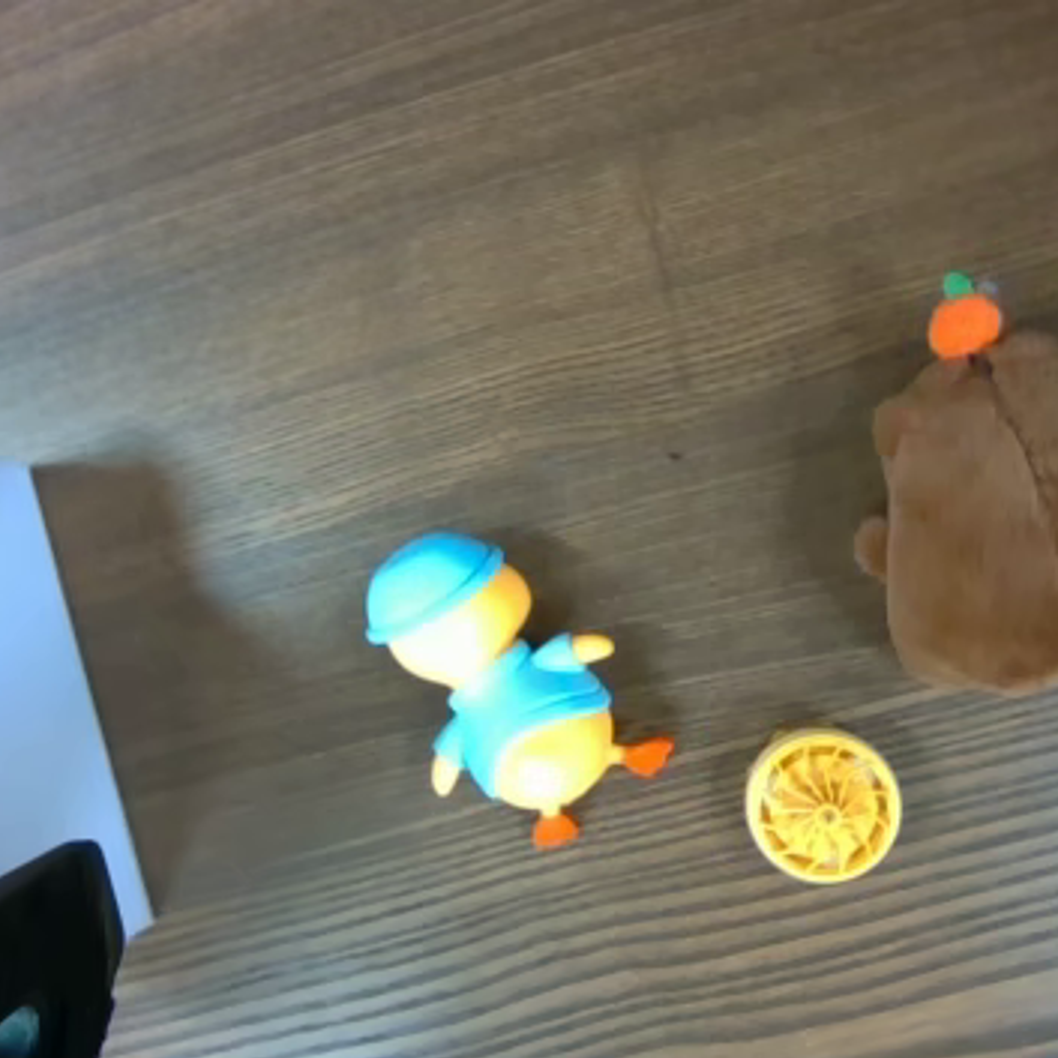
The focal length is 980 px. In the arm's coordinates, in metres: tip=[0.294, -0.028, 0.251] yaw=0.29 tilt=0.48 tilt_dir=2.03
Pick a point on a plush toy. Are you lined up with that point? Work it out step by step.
Plush toy: pixel (1017, 549)
Going straight down, the gripper lands at: (669, 663)
Gap right in the picture ~ 0.096 m
Gap up in the picture ~ 0.040 m
Picture right, in the arm's axes = (cos(yaw), sin(yaw)) = (cos(0.29), sin(0.29)) = (0.958, 0.286)
Picture up, in the arm's axes = (-sin(yaw), cos(yaw)) = (-0.286, 0.958)
Move = gap right * picture right + gap up * picture up = 0.096 * (0.958, 0.286) + 0.040 * (-0.286, 0.958) = (0.081, 0.066) m
Target = tip + move = (0.294, -0.028) + (0.081, 0.066) = (0.375, 0.038) m
Length of the move = sqrt(0.081**2 + 0.066**2) = 0.104 m
Lined up (within 0.02 m)? 0.104 >= 0.02, so no
